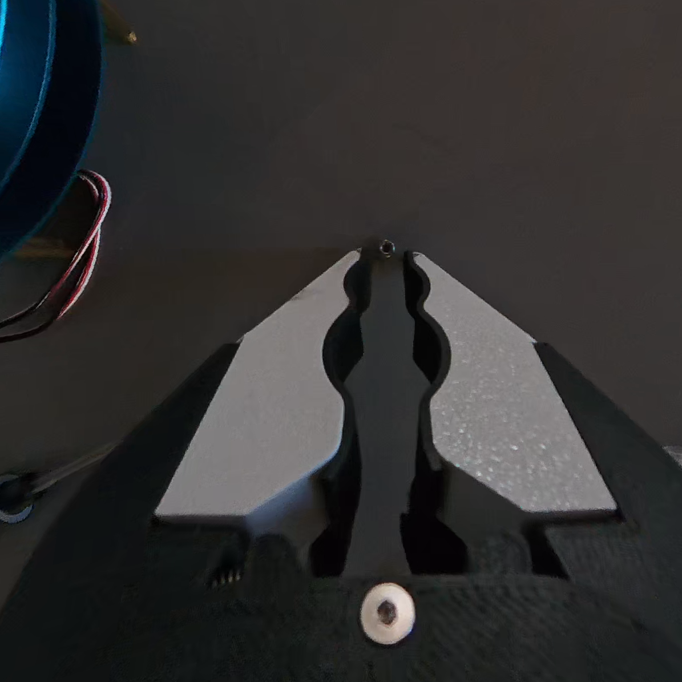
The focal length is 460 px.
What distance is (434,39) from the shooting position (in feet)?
0.458

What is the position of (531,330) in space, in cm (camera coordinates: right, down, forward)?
(6.7, -0.4, 15.3)

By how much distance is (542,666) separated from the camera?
0.048m

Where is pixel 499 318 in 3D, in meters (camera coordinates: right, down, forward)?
(0.036, -0.006, 0.099)

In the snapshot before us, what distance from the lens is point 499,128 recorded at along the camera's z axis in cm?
14.3

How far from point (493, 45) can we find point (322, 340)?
0.119 metres

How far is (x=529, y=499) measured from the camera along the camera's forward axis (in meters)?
0.066

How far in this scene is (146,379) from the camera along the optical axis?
164mm

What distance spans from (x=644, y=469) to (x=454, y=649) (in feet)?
0.132

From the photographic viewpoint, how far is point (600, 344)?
0.500ft

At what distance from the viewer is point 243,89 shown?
0.481 ft

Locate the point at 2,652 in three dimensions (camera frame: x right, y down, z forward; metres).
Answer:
(-0.036, 0.033, 0.060)

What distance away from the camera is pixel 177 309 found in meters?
0.160

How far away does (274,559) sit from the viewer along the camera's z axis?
0.206 ft
